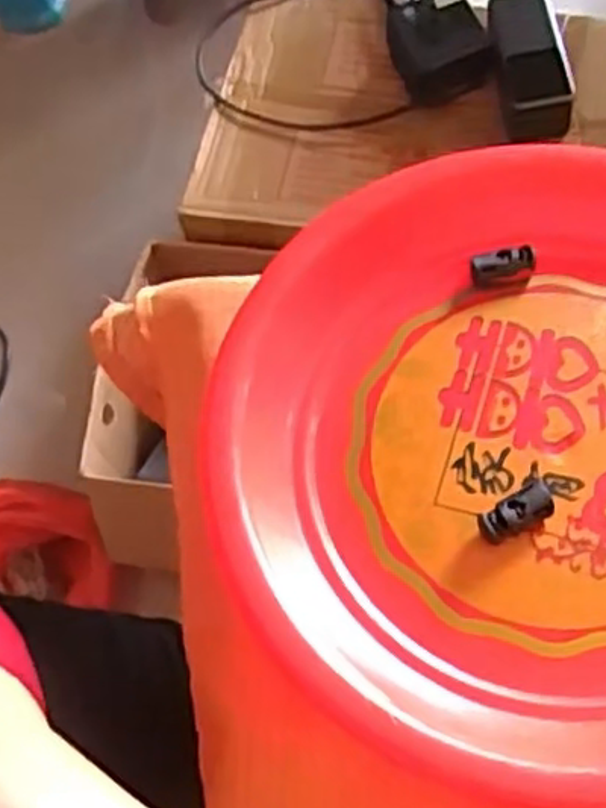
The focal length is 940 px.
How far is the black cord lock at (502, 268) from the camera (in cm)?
39.8
